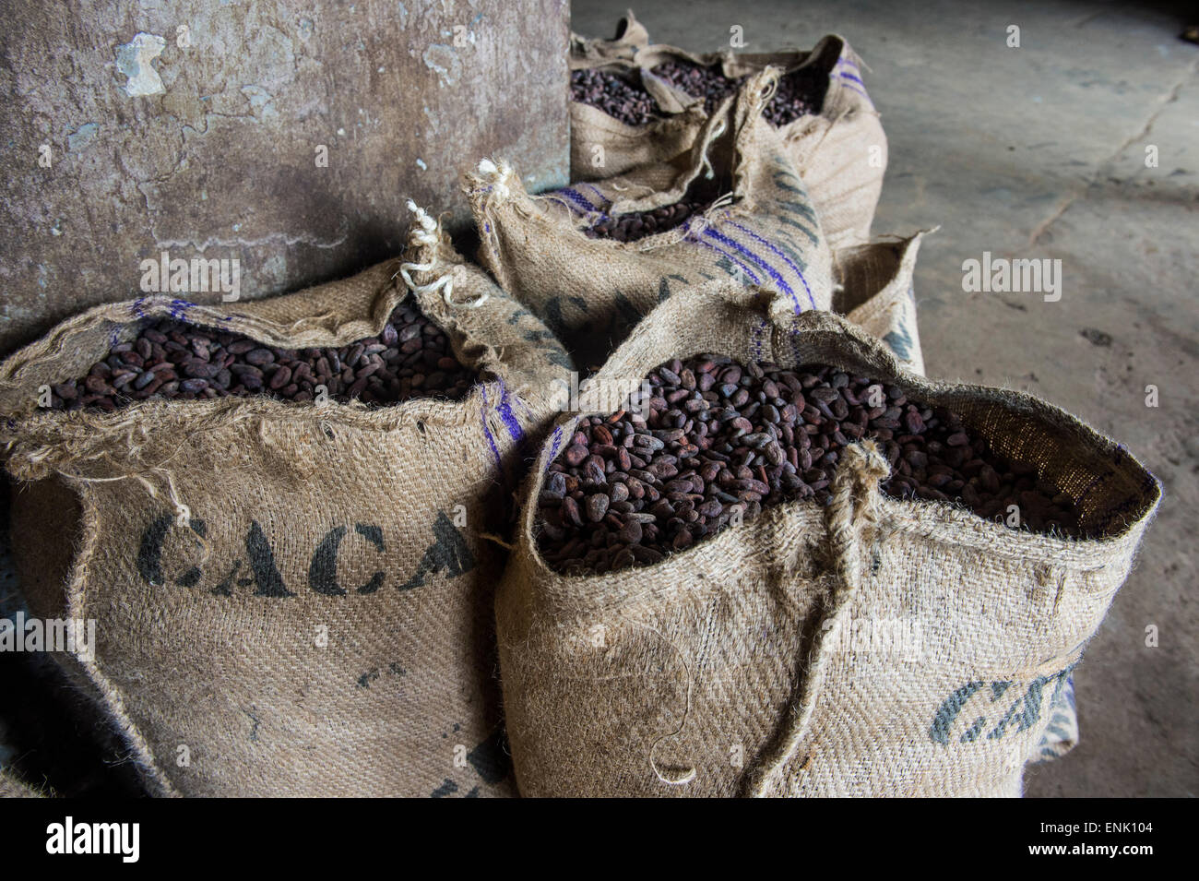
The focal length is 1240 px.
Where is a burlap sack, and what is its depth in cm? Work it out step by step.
Position in the image: (808, 603)
Opposite edges: (506, 689), (1144, 527)
Span in pixels = sqrt((1144 - 506)**2 + (689 - 527)**2) = 658 px
Physical span ~ 58.0 cm
Depth = focal length * physical span / span in pixels = 1240 * 58.0 / 658 = 109.3 cm
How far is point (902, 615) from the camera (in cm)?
106.0
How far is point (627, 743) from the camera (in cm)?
112.9
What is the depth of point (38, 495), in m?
1.27
